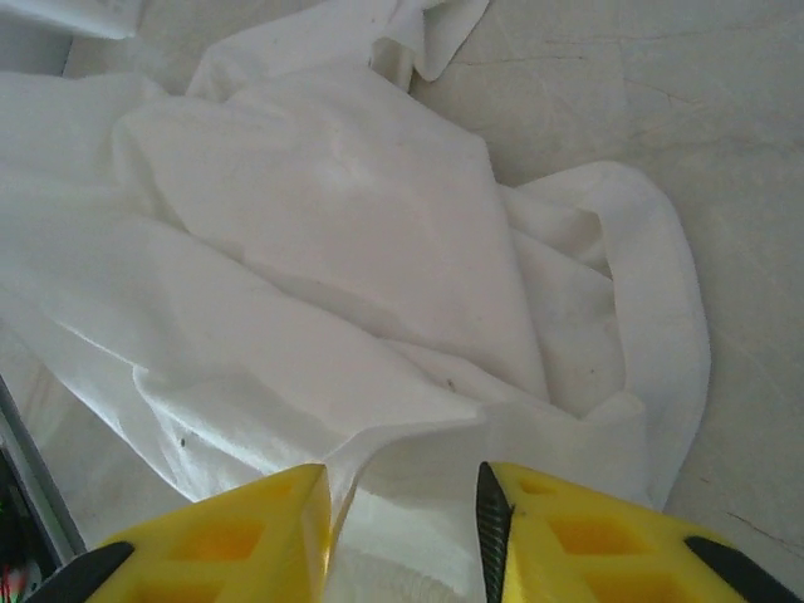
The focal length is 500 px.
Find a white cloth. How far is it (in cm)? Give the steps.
Pixel: (274, 269)
Endpoints: (179, 490), (456, 127)
Size in the image = sqrt((456 - 179)**2 + (490 - 127)**2) = 457 px
Actual size ~ 20.5 cm
Distance = focal length * actual size / size in the image = 500 * 20.5 / 457 = 22.4 cm
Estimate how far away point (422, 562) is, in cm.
16.5
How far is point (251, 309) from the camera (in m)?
0.22
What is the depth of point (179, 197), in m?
0.27
